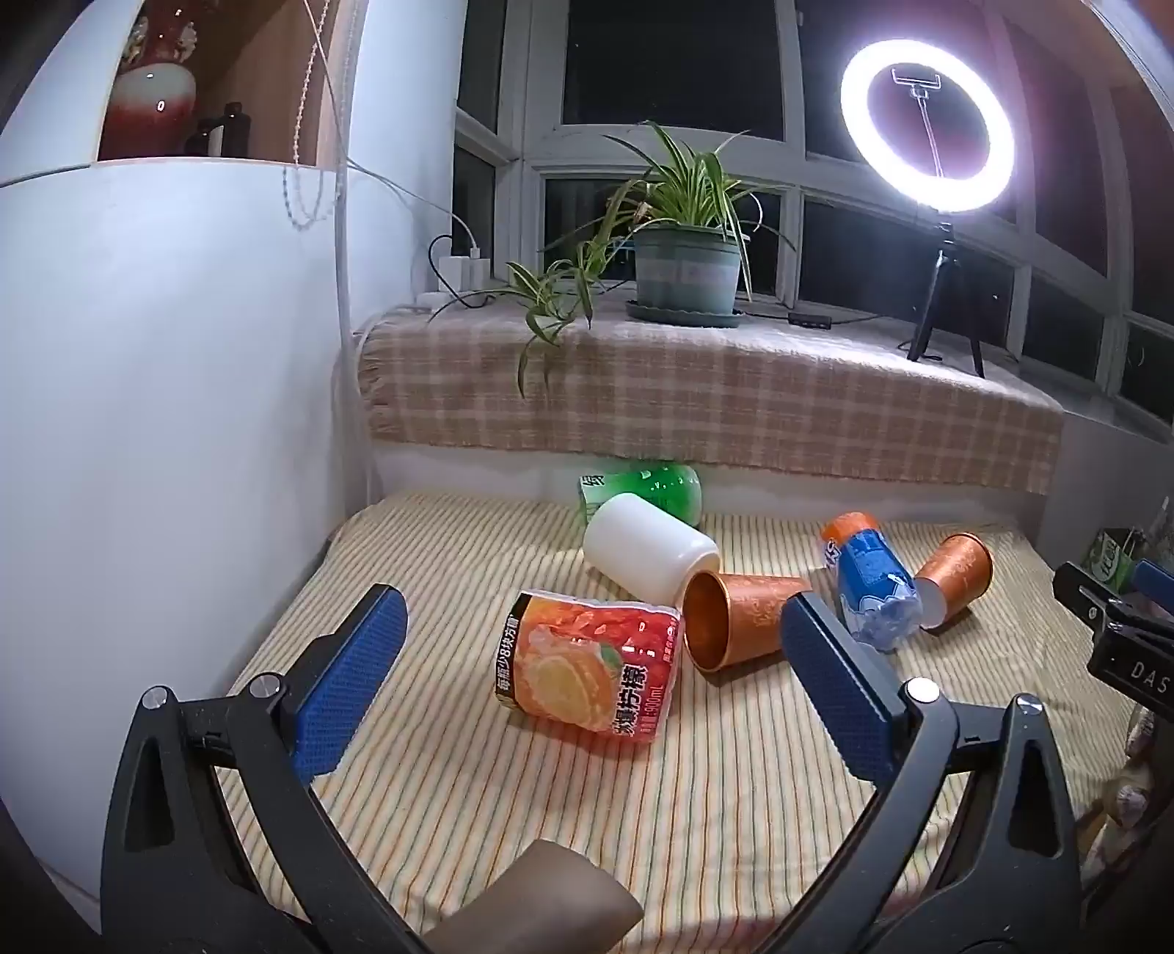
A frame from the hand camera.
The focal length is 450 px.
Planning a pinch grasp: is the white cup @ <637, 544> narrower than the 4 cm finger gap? nope
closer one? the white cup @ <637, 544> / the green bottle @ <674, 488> the white cup
